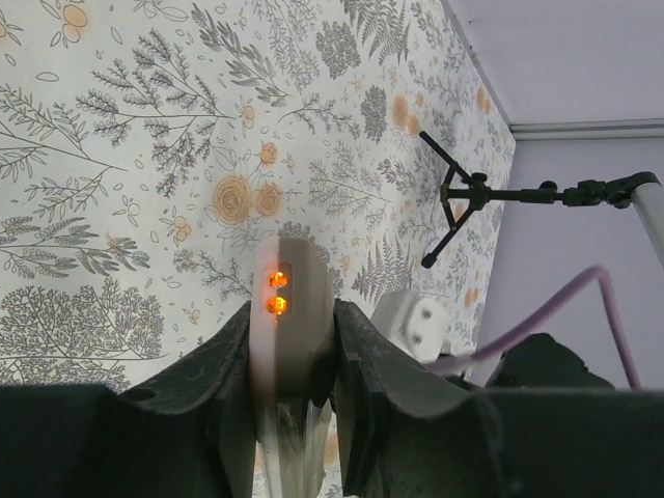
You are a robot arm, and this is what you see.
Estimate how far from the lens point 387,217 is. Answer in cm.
Approximately 55.8 cm
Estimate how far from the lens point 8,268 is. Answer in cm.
Approximately 22.9 cm
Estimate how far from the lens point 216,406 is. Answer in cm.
Approximately 6.7 cm
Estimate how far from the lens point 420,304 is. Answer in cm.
Approximately 29.1 cm
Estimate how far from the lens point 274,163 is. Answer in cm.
Approximately 38.4 cm
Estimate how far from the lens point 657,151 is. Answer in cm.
Approximately 85.5 cm
